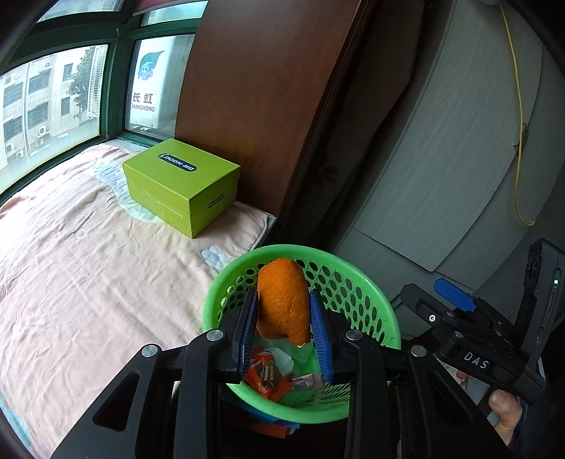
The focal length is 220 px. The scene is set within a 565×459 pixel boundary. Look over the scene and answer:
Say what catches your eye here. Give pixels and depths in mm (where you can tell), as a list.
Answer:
- green perforated basket (367, 286): 330 mm
- pink blanket (70, 265)
- brown wooden panel (254, 106): 355 mm
- yellow cord (520, 141)
- window (52, 99)
- lime-green shoe box (180, 185): 317 mm

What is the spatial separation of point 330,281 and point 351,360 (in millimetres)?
314

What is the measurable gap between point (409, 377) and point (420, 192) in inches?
24.59

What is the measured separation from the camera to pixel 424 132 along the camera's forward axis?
17.77 inches

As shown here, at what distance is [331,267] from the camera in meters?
0.361

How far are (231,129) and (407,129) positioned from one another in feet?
1.460

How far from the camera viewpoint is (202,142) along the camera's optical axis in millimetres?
424

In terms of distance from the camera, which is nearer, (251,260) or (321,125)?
(251,260)

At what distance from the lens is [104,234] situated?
0.973ft

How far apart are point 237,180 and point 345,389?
0.412 m

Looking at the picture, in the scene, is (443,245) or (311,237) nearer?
(443,245)

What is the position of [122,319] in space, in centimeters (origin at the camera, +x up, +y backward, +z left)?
(-11.6, -21.0, 21.1)

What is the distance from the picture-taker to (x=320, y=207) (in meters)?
0.789

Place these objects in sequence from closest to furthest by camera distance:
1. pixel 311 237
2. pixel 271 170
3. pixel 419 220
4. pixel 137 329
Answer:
pixel 137 329, pixel 271 170, pixel 419 220, pixel 311 237

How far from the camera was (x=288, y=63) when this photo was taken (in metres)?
0.294

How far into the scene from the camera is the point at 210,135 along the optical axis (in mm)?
411

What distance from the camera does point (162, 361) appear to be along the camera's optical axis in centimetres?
6.1

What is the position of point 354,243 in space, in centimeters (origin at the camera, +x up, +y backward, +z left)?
(-4.5, -71.0, -24.3)
